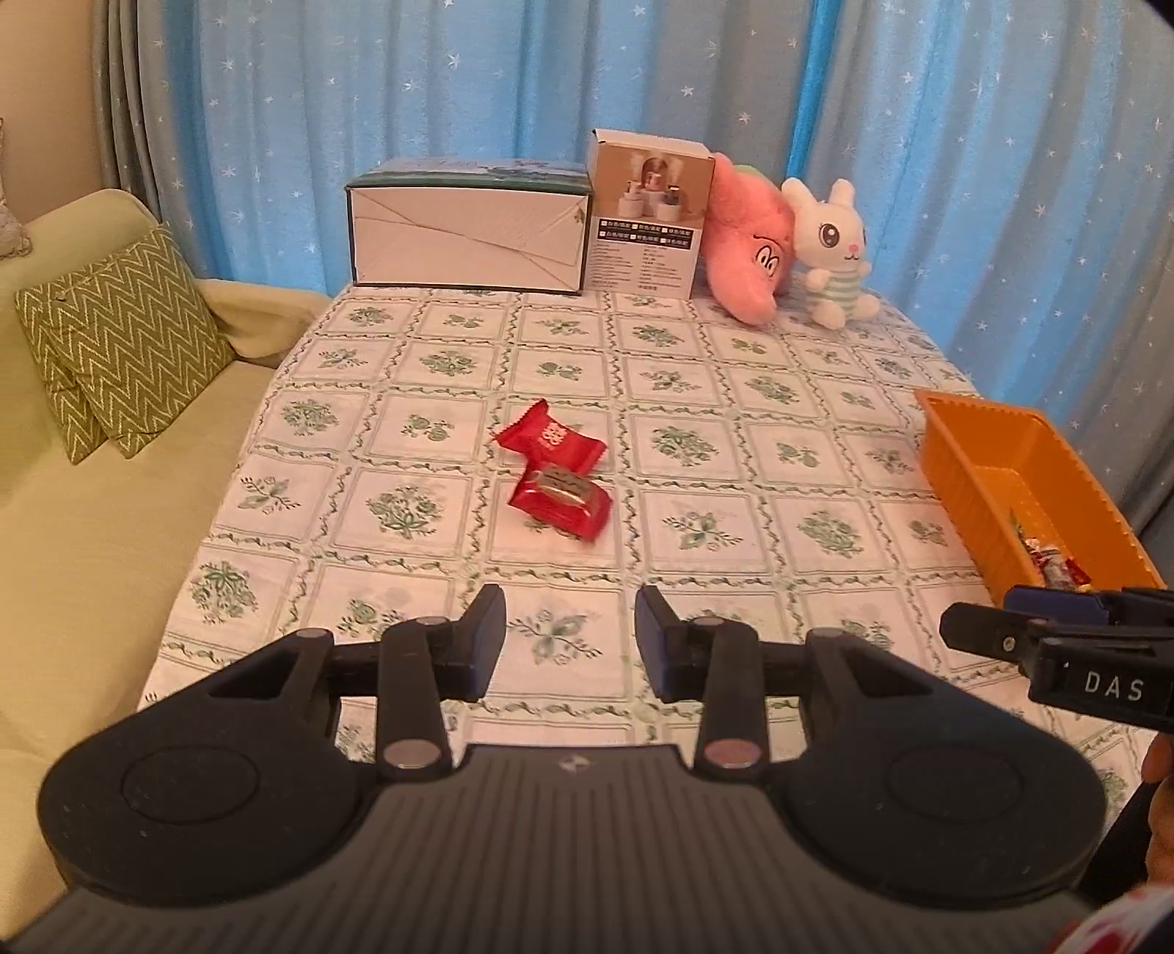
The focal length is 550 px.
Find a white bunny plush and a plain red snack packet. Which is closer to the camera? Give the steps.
White bunny plush: at (829, 230), depth ~ 56.9 cm
Plain red snack packet: at (536, 435), depth ~ 39.1 cm
Compare the depths: 39.1 < 56.9
Answer: plain red snack packet
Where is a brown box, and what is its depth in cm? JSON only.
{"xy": [650, 183], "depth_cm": 55.8}
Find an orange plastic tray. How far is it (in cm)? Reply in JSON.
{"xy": [992, 461], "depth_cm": 45.6}
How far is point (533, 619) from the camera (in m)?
0.31
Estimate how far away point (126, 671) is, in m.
0.53
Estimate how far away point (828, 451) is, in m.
0.45
